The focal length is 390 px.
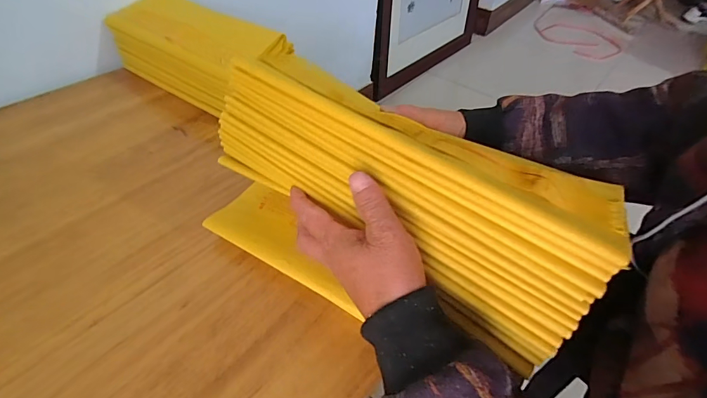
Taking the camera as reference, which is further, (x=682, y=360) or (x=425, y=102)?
(x=425, y=102)

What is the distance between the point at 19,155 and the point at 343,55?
92.8 centimetres

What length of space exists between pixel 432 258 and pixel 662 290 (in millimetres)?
157

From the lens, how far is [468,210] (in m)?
0.277

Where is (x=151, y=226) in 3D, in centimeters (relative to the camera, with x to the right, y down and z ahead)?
(-22.4, 3.1, 42.1)

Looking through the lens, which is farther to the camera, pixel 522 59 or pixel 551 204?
pixel 522 59

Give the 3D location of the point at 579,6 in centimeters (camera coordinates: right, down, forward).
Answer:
(120.6, -102.9, 209.5)

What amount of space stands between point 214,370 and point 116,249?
18.0cm

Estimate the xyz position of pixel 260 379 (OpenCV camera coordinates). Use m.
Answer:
(-0.077, 0.149, 0.318)

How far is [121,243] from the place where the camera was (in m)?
0.407

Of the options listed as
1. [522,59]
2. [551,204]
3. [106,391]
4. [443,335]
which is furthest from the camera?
[522,59]

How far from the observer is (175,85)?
59.0 centimetres

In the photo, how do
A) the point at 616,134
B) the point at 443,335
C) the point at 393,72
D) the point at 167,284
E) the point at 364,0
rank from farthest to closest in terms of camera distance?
the point at 393,72 → the point at 364,0 → the point at 167,284 → the point at 616,134 → the point at 443,335

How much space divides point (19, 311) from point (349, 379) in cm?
31.1

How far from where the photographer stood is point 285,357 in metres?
0.331

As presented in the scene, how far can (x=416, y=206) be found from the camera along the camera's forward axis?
11.50 inches

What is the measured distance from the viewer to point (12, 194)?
445 millimetres

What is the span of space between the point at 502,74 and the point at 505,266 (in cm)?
164.1

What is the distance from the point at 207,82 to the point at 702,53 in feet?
7.611

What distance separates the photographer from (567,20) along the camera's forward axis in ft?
6.553

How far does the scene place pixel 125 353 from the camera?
326 millimetres

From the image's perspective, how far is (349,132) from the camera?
0.297 m
